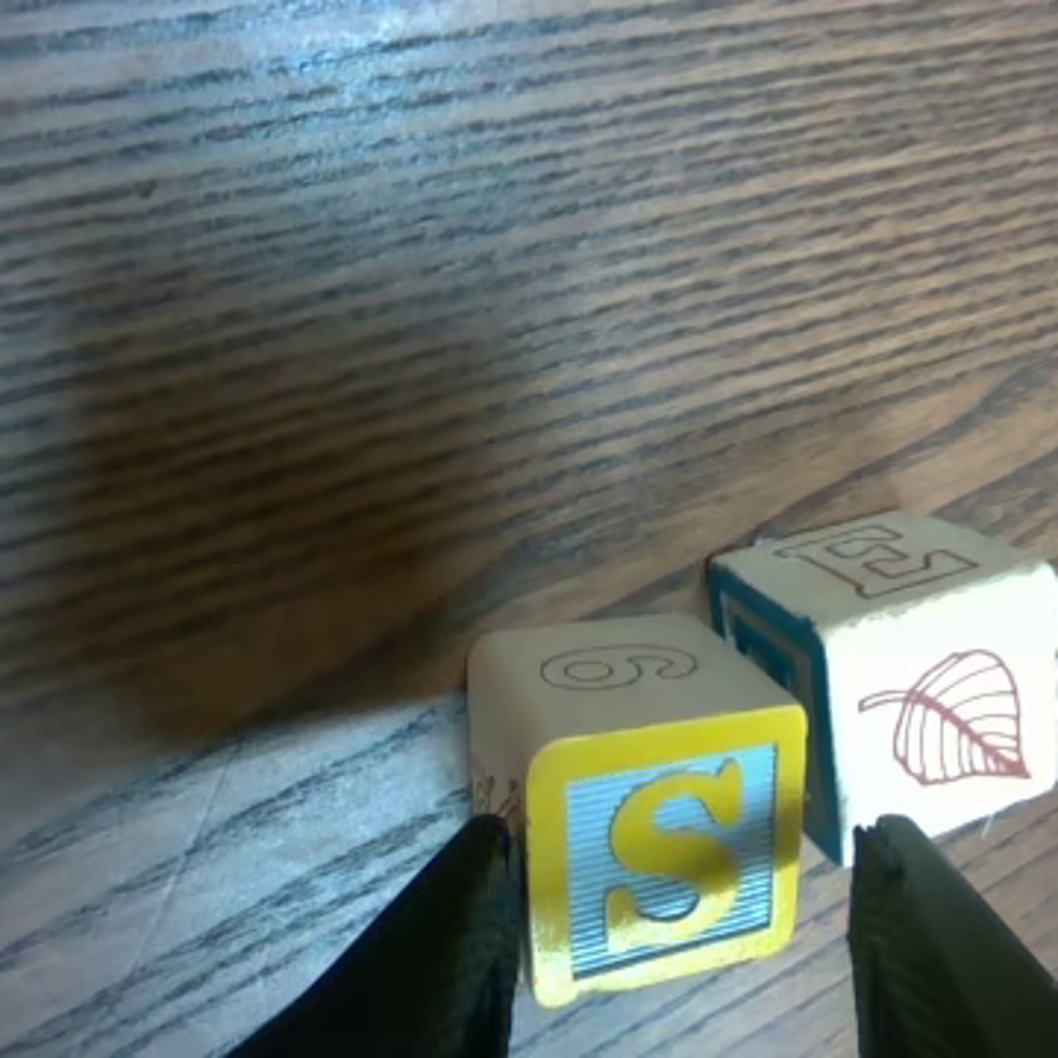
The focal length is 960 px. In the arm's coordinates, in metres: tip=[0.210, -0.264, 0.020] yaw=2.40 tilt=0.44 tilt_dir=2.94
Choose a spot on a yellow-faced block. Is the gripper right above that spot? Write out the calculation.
Yellow-faced block: pixel (636, 733)
Spot straight below the gripper: (666, 869)
Gap right in the image ≈ -0.004 m
Gap up in the image ≈ 0.016 m
Image right, in the arm's axes = (cos(yaw), sin(yaw)) = (cos(2.40), sin(2.40)) = (-0.737, 0.675)
Image up, in the arm's axes = (-sin(yaw), cos(yaw)) = (-0.675, -0.737)
Move = gap right · image right + gap up · image up = -0.004 · (-0.737, 0.675) + 0.016 · (-0.675, -0.737) = (-0.008, -0.014) m
Target = tip + move = (0.210, -0.264) + (-0.008, -0.014) = (0.202, -0.278) m
Length of the move = √((-0.008)² + (-0.014)²) = 0.016 m
Lined up (within 0.02 m)? 0.016 < 0.02, so yes
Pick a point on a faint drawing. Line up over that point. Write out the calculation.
Faint drawing: pixel (956, 721)
Spot straight below the gripper: (666, 869)
Gap right in the image ≈ 0.033 m
Gap up in the image ≈ 0.011 m
Image right, in the arm's axes = (cos(yaw), sin(yaw)) = (cos(2.40), sin(2.40)) = (-0.737, 0.675)
Image up, in the arm's axes = (-sin(yaw), cos(yaw)) = (-0.675, -0.737)
Move = gap right · image right + gap up · image up = 0.033 · (-0.737, 0.675) + 0.011 · (-0.675, -0.737) = (-0.032, 0.014) m
Target = tip + move = (0.210, -0.264) + (-0.032, 0.014) = (0.178, -0.250) m
Length of the move = √((-0.032)² + 0.014²) = 0.035 m
Already lined up (within 0.02 m)? 0.035 ≥ 0.02, so no
